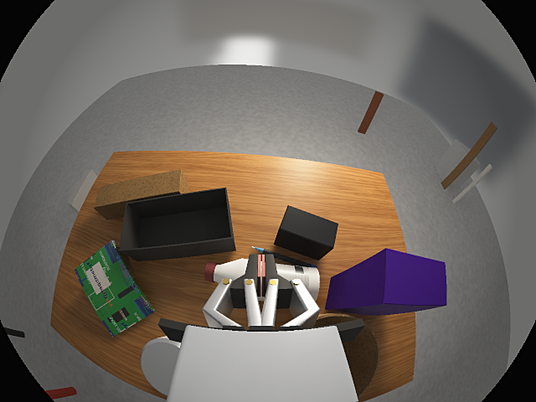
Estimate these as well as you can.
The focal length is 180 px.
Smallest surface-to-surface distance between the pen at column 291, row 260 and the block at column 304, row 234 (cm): 1.2
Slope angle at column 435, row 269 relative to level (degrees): 0
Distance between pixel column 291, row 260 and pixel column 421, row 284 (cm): 19.8
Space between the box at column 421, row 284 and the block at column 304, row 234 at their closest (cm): 3.7
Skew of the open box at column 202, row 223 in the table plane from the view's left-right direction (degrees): 13
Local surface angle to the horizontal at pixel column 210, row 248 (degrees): 90
